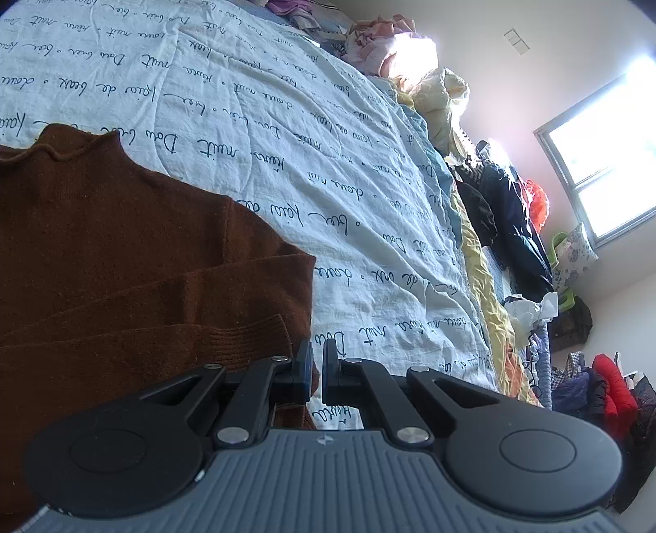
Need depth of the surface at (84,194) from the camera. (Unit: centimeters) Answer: 16.5 centimeters
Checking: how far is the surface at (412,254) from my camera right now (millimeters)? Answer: 393 millimeters
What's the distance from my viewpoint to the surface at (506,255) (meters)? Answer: 0.874 meters
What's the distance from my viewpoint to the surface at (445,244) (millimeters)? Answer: 490 millimeters
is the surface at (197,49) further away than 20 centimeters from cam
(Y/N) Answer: Y
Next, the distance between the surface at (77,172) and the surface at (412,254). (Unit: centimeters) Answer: 38.4 centimeters
